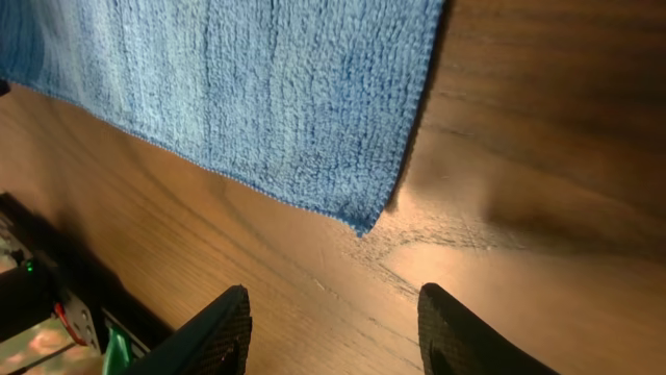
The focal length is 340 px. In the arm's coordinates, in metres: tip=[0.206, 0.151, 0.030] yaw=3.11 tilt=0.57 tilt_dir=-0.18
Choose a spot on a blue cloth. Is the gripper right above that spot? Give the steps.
Blue cloth: at (266, 86)
Spot straight below the gripper: (393, 242)
Error right in the picture ≈ -0.059 m
Error up in the picture ≈ 0.056 m
Picture right, in the arm's axes = (cos(yaw), sin(yaw)) = (cos(3.11), sin(3.11)) = (-1.000, 0.032)
Picture up, in the arm's axes = (-sin(yaw), cos(yaw)) = (-0.032, -1.000)
Move = error right × picture right + error up × picture up = -0.059 × (-1.000, 0.032) + 0.056 × (-0.032, -1.000) = (0.057, -0.058) m
Goal = tip + move = (0.206, 0.151) + (0.057, -0.058) = (0.263, 0.093) m
Length of the move = √(0.057² + (-0.058)²) = 0.081 m
Lined up (within 0.02 m)? 0.081 ≥ 0.02, so no
